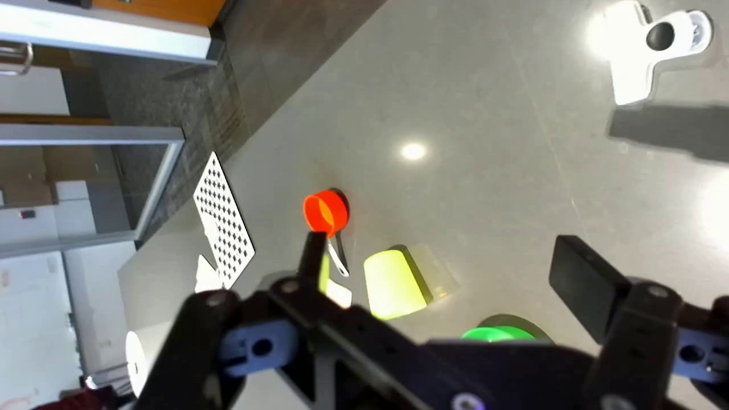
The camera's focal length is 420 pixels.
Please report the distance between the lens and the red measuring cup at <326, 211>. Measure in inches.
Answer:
26.9
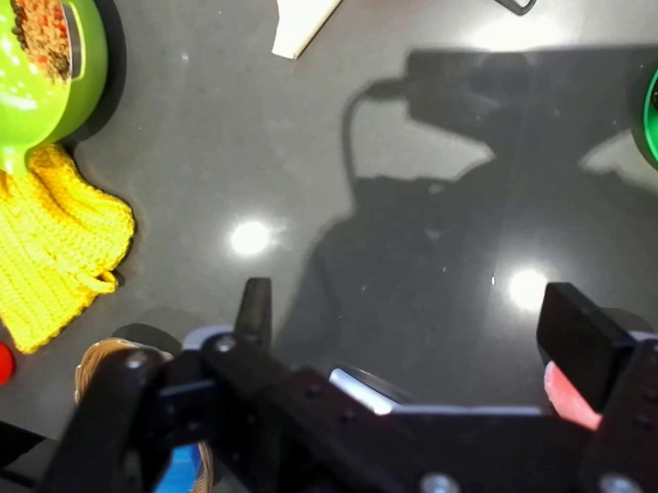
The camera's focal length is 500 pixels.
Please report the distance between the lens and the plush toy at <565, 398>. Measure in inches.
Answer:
15.9
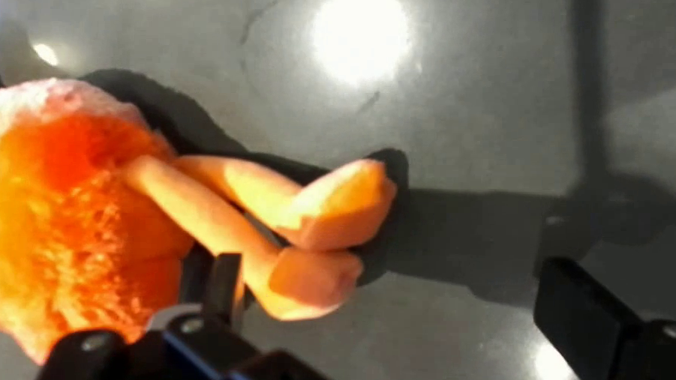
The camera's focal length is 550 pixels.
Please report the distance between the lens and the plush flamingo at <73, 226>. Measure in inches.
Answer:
5.9
